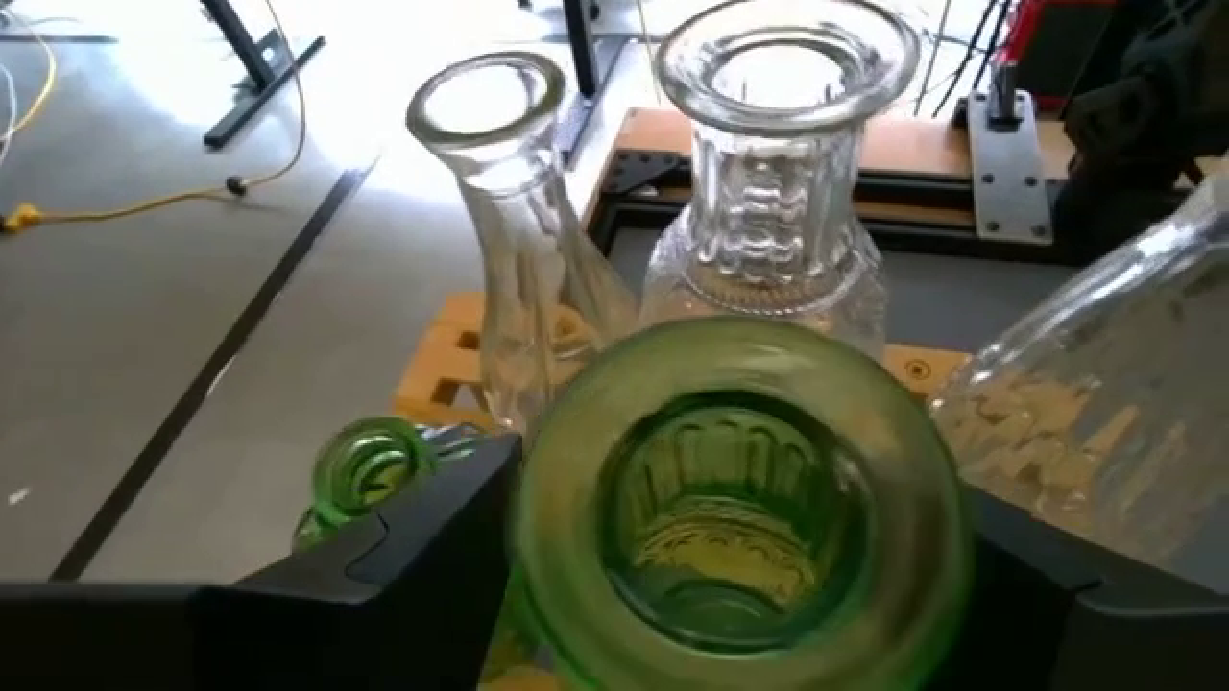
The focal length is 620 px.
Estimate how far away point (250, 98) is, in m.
2.43
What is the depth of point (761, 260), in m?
0.14
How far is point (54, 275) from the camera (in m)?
1.97
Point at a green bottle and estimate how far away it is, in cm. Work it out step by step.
Position in the image: (744, 548)
Edges: (517, 503), (961, 503)
Apparent size = 961 - 517 = 444 px
Physical size: about 5.1 cm
Depth = focal length * physical size / apparent size = 620 * 5.1 / 444 = 7.1 cm
